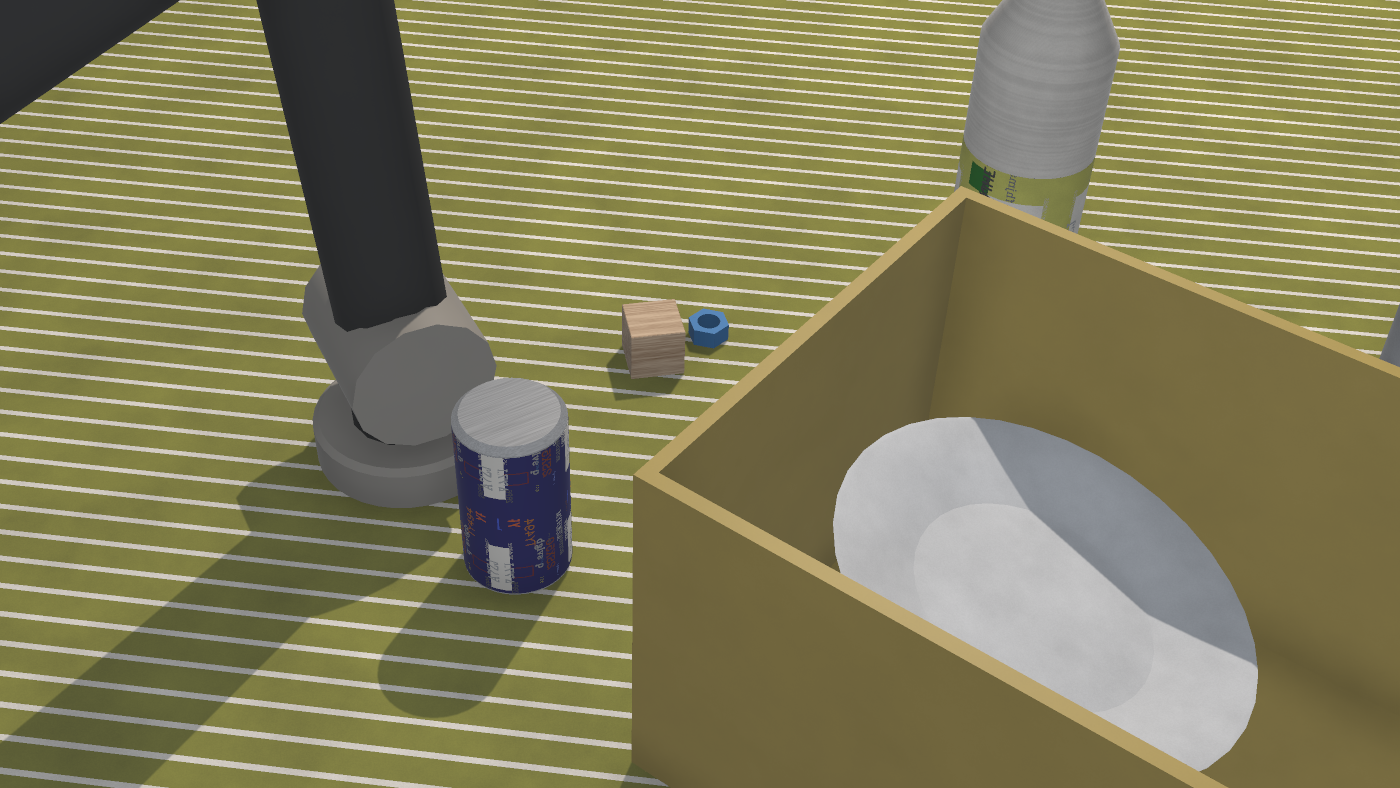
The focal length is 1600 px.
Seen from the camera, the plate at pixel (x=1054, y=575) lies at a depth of 0.86m.
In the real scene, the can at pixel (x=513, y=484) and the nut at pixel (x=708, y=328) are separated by 0.28m, point to point.
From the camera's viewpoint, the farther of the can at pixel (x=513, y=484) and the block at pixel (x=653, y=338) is the block.
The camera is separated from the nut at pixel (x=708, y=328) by 1.14m.
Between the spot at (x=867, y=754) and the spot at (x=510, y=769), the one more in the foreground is the spot at (x=867, y=754).
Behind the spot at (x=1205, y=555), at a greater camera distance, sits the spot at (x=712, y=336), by 0.25m.
